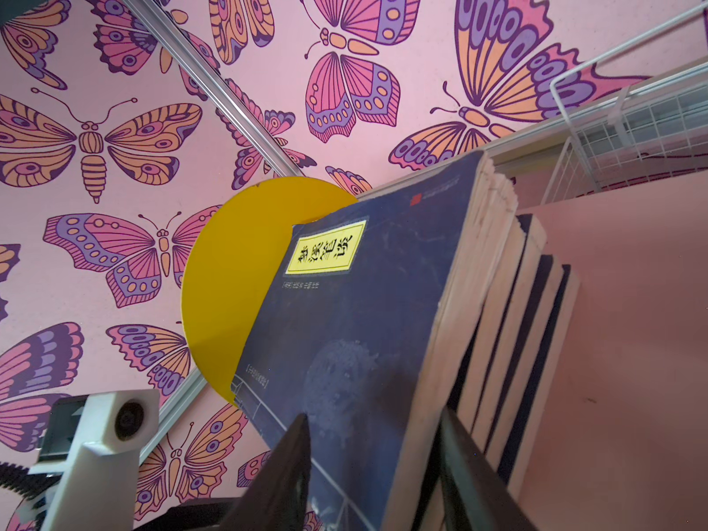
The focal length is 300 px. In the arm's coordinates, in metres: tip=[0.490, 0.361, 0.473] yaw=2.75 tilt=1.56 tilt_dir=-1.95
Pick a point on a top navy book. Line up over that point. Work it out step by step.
Top navy book: at (360, 322)
Where the gripper would land: (370, 429)
Offset right in the picture: about 0.002 m
Offset up in the picture: about 0.040 m
Picture right, in the arm's axes = (cos(yaw), sin(yaw)) = (cos(2.75), sin(2.75)) = (-0.924, 0.382)
Picture up, in the arm's axes = (-sin(yaw), cos(yaw)) = (-0.382, -0.924)
Move = offset right * picture right + offset up * picture up = 0.002 * (-0.924, 0.382) + 0.040 * (-0.382, -0.924) = (-0.017, -0.036) m
Target = tip + move = (0.490, 0.361) + (-0.017, -0.036) = (0.473, 0.325) m
Distance to move = sqrt((-0.017)^2 + (-0.036)^2) = 0.040 m
Lined up before the move (within 0.02 m)? 0.040 >= 0.02, so no
